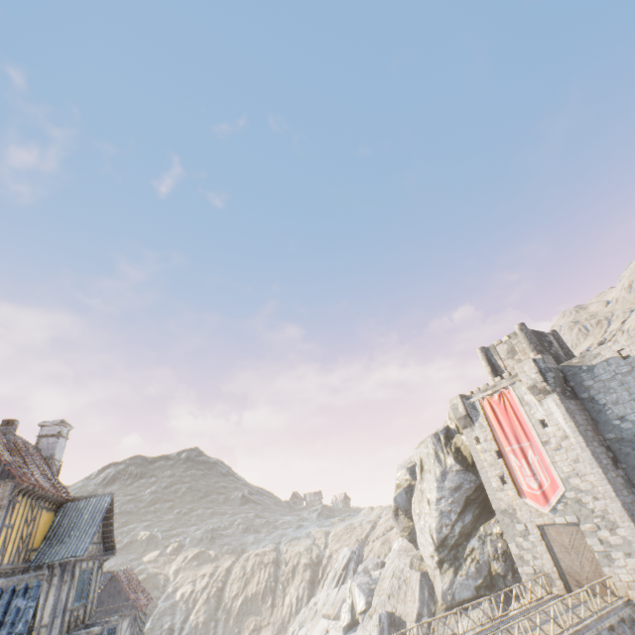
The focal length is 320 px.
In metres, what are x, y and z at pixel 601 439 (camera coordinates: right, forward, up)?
(20.44, 22.83, -8.74)

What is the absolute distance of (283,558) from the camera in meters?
64.0

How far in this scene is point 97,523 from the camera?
56.4 ft

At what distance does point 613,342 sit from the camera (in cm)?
2330

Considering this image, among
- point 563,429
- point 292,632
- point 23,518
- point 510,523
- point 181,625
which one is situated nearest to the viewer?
point 23,518

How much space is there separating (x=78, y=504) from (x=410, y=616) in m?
31.4

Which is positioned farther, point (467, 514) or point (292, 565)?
point (292, 565)

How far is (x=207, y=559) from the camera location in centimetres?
6650

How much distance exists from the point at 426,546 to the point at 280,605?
32.8 m

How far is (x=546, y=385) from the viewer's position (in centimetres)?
2384

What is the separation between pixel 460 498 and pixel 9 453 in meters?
33.2

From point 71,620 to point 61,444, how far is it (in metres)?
9.52

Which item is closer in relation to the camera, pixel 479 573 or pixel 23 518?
pixel 23 518

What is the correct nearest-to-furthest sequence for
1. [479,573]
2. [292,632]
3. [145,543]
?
[479,573]
[292,632]
[145,543]

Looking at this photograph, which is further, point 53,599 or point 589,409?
point 589,409

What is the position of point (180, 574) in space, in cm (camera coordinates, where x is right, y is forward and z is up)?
(-2647, 6116, -4959)

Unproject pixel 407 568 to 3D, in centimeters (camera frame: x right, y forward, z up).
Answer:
(998, 3528, -2784)

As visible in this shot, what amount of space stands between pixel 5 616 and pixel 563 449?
94.9 ft

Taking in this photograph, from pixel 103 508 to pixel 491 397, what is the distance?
95.6 ft

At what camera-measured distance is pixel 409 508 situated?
38094 mm

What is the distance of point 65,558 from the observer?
15.3m

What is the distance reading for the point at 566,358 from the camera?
32.1 meters

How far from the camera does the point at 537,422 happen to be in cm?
2434
